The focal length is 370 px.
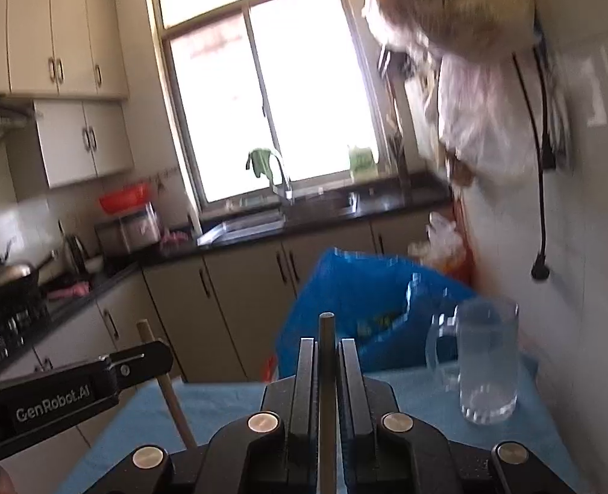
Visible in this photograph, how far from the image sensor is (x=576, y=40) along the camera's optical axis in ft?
1.002

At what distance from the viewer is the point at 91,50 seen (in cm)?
161.8

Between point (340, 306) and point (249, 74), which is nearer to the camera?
point (340, 306)

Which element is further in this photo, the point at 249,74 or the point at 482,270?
the point at 249,74

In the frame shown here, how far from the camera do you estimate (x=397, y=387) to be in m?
0.522

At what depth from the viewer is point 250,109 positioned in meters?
2.022

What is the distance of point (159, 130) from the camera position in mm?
2026

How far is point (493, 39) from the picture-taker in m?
0.382

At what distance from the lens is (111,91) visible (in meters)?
1.808

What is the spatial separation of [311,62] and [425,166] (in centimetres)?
85.4

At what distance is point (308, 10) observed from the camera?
178.9cm

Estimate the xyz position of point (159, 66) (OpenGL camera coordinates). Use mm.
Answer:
(-879, 1084, -1920)

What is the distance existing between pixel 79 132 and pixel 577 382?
218.8cm

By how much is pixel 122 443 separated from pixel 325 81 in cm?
191.1

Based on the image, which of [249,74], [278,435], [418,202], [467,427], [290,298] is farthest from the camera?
[249,74]

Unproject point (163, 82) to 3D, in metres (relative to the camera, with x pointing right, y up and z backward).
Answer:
(-0.850, 0.983, -1.955)

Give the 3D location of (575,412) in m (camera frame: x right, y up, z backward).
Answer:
(0.465, -0.286, -0.462)

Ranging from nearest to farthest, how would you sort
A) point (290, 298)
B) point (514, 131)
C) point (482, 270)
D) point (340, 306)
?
point (514, 131)
point (340, 306)
point (482, 270)
point (290, 298)

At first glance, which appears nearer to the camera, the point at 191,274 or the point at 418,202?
the point at 418,202

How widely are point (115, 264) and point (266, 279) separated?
2.576ft

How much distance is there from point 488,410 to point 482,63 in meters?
0.481

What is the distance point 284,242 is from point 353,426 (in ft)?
4.740

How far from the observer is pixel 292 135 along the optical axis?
6.627ft
